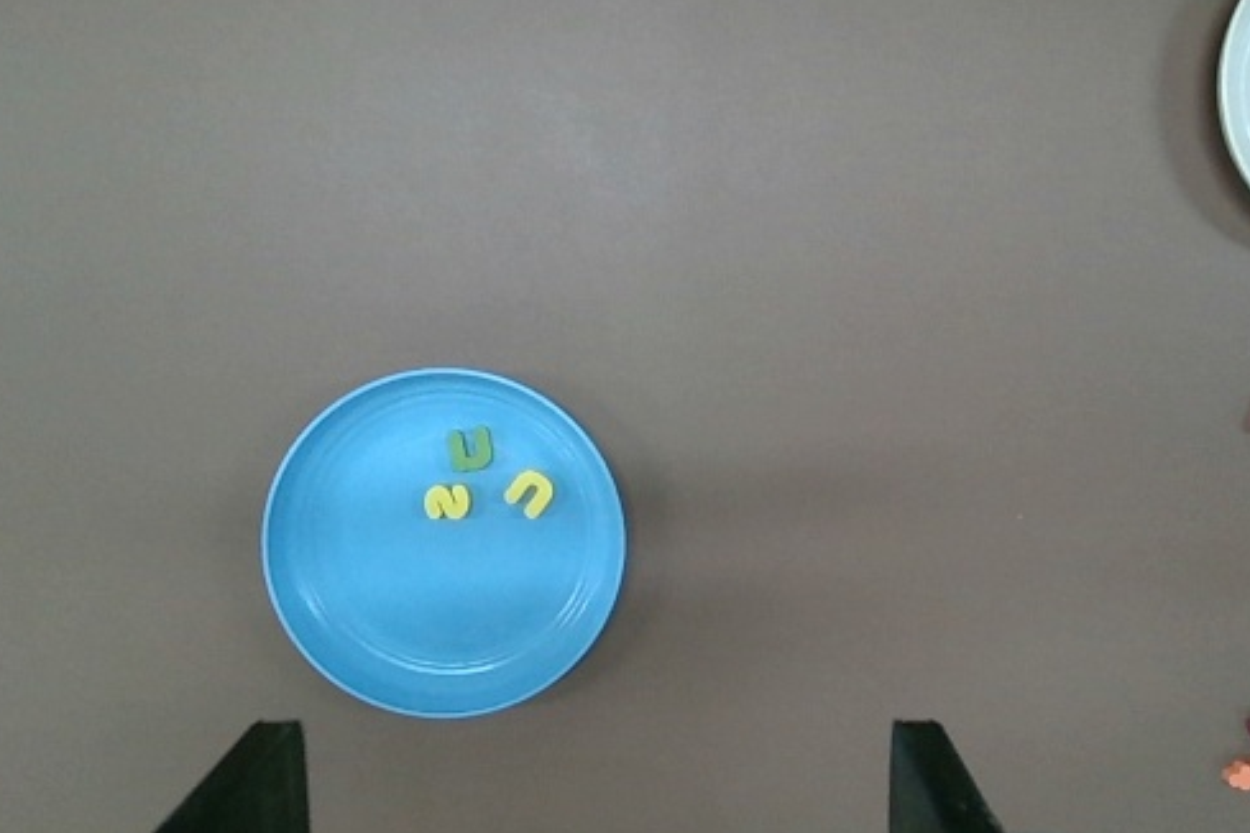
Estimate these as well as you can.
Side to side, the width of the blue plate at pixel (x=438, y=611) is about 0.198 meters.
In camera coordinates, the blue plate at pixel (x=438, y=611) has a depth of 0.568 meters.
